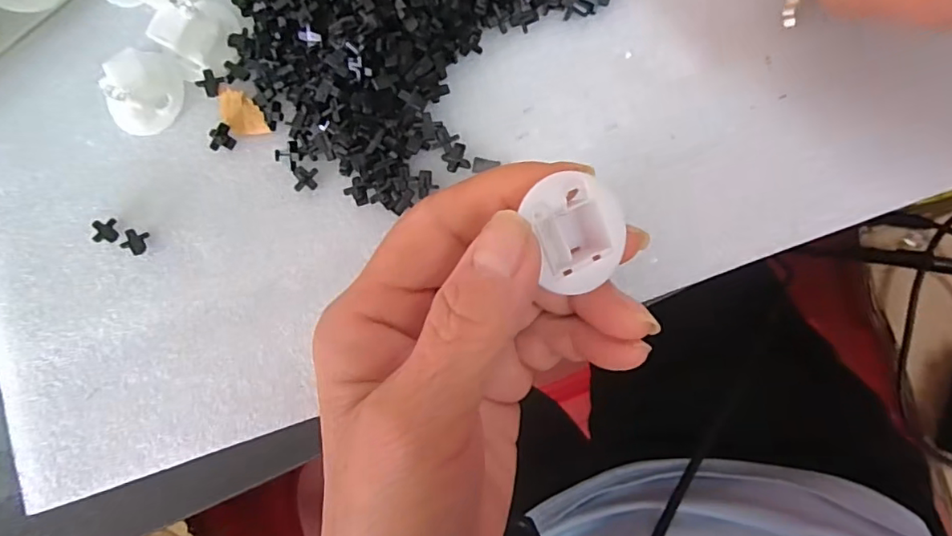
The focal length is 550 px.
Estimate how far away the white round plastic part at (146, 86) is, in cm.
20.8
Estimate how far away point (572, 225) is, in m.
0.148
